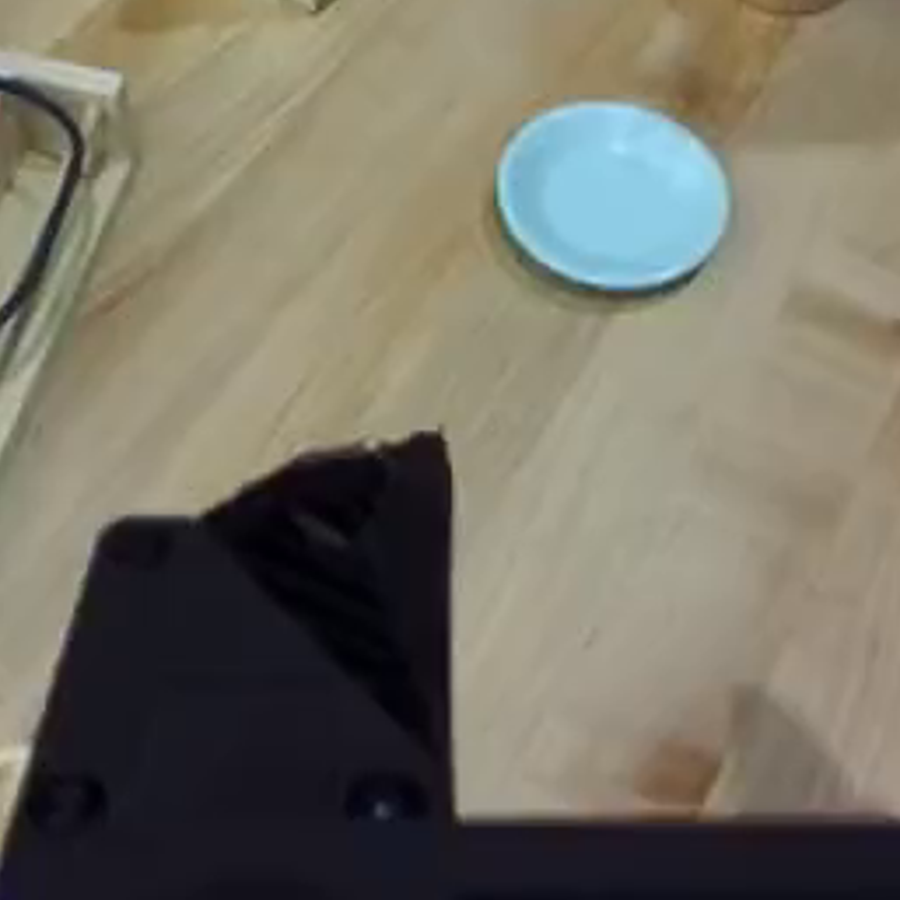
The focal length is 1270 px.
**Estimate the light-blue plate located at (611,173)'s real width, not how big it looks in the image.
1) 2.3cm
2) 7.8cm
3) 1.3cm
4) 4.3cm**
2) 7.8cm

